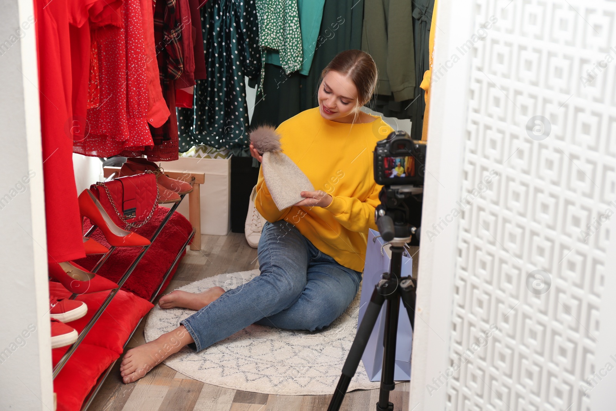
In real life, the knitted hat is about 0.25 meters long.
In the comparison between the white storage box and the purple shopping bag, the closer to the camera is the purple shopping bag.
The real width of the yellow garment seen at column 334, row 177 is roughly 0.51 meters.
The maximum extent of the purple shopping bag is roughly 0.42 meters.
